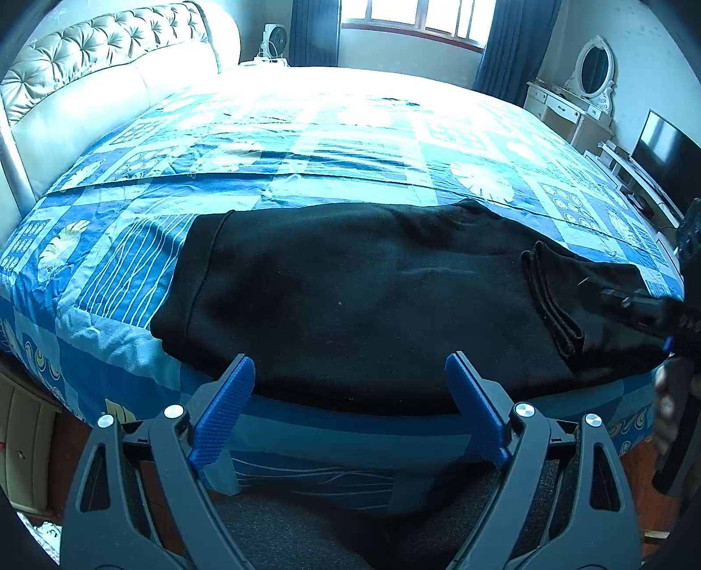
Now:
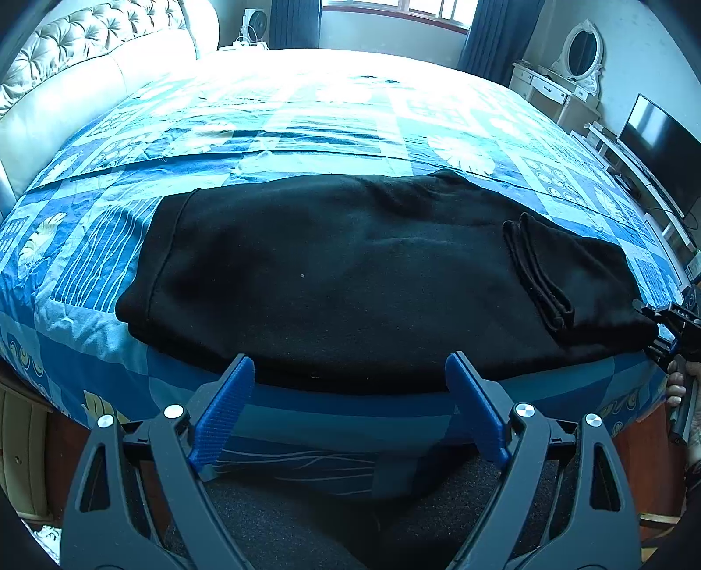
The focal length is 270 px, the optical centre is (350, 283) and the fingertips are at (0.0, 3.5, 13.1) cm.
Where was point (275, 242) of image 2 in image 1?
[312, 270]
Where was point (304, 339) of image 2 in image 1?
[338, 363]
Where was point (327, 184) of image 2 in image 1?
[359, 213]
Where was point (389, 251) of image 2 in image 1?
[418, 281]
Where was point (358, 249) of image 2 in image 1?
[388, 279]
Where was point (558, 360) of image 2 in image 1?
[569, 383]
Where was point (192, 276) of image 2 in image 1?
[232, 300]
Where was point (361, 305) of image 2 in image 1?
[391, 333]
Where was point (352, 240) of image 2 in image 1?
[382, 270]
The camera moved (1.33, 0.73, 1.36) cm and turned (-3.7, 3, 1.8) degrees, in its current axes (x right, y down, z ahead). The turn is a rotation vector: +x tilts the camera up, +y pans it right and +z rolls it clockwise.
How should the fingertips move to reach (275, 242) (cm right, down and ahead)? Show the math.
Same point in image 1: (312, 270)
Lens distortion: too large to triangulate
Depth ≈ 18.7 cm
Right of the camera = (x - centre x) · depth / focal length = (275 - 350) · 18.7 / 270 = -5.2 cm
Down from the camera = (y - centre y) · depth / focal length = (242 - 283) · 18.7 / 270 = -2.8 cm
Offset = (right, down, depth) - fingertips = (-5.2, -2.8, 18.7) - (0.0, 3.5, 13.1) = (-5.2, -6.3, 5.6) cm
Between the fingers? no
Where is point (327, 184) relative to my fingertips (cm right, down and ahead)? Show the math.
Same point in image 1: (359, 213)
Lens distortion: too large to triangulate
Depth ≈ 22.8 cm
Right of the camera ≈ -2.0 cm
Down from the camera ≈ -8.7 cm
Offset = (right, down, depth) - fingertips = (-2.0, -8.7, 22.8) - (0.0, 3.5, 13.1) = (-2.0, -12.2, 9.7) cm
Between the fingers? no
